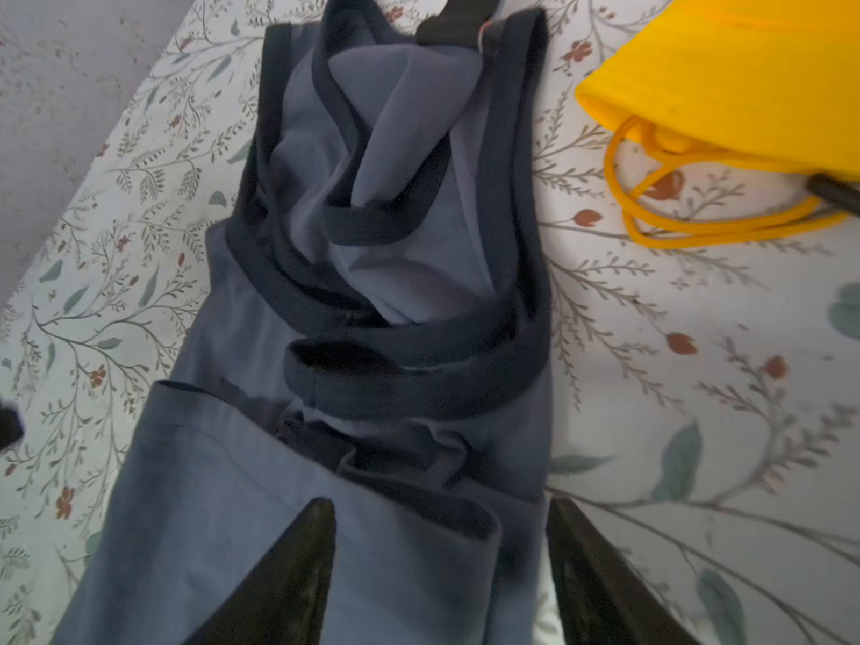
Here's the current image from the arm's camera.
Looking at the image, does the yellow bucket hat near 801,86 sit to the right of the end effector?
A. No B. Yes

B. Yes

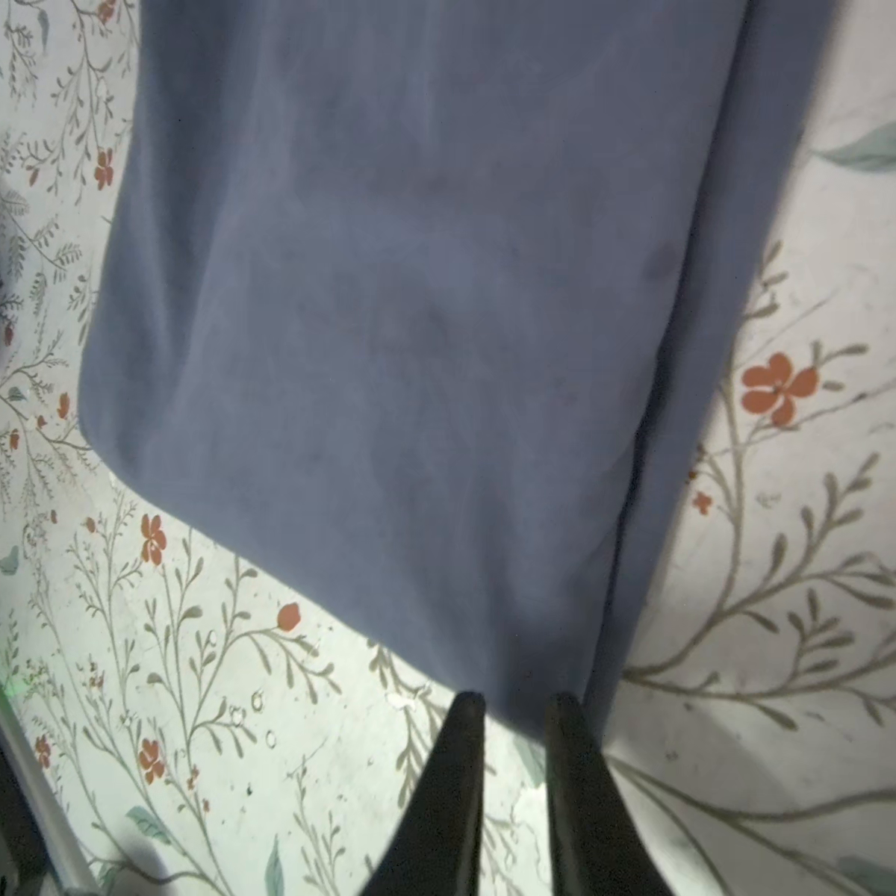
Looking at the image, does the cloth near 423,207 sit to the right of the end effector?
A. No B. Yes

A. No

